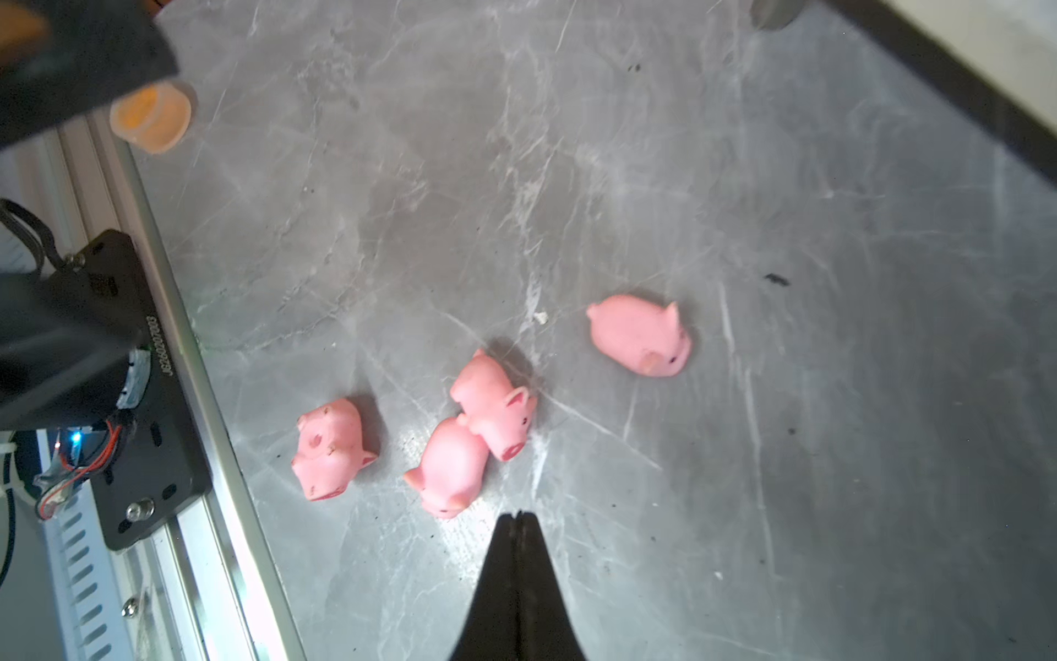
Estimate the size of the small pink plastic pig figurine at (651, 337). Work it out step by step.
Actual size ≈ 4.6 cm
Edge pixels: (591, 328), (691, 344)
Size in the image = √((691 - 591)² + (344 - 328)²) = 101 px
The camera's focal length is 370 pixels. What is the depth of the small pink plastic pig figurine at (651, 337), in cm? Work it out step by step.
Depth = focal length · actual size / size in the image = 370 · 4.6 / 101 = 16.9 cm
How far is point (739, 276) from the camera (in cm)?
18.5
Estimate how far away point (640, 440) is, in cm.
18.1
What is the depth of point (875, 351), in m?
0.17
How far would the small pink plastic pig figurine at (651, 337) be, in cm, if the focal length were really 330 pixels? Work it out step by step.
Depth = focal length · actual size / size in the image = 330 · 4.6 / 101 = 15.0 cm
